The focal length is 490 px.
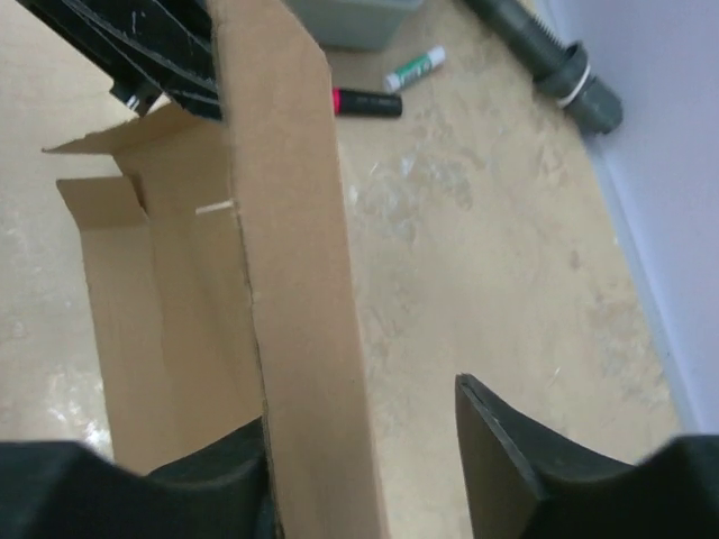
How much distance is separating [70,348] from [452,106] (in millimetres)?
476

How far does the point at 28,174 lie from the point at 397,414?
0.430 metres

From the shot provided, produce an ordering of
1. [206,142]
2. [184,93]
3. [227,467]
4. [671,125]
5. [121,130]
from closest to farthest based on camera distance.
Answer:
[227,467]
[184,93]
[206,142]
[121,130]
[671,125]

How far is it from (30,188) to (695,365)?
769mm

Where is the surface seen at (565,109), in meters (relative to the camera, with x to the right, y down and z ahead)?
(0.256, -0.199, 0.586)

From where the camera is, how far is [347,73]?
0.555 metres

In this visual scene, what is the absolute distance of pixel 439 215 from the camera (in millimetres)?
555

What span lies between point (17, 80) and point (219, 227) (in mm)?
271

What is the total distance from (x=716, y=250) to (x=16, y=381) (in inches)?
28.41

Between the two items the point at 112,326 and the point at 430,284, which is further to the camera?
the point at 430,284

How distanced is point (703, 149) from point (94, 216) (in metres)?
0.621

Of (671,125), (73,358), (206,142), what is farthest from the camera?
(671,125)

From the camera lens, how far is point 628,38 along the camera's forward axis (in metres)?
0.543

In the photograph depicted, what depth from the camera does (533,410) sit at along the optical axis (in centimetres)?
54.6

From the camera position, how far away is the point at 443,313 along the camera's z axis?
0.541 m

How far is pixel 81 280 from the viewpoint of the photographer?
47.9 cm

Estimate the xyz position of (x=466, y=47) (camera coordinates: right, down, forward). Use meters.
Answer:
(0.132, -0.273, 0.590)

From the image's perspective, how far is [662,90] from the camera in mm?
522

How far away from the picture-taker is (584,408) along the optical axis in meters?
0.560

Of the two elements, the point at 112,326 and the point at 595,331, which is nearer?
the point at 112,326

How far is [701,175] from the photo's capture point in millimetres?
505

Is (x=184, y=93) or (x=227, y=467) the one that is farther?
(x=184, y=93)

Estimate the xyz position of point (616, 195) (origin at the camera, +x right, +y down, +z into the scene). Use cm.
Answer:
(33.5, -9.6, 60.9)
